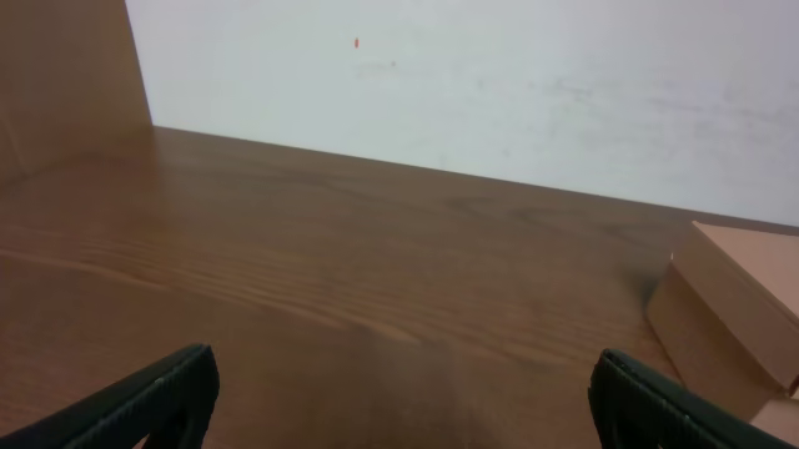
sideways alignment to the box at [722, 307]: Right: 22.3 cm.
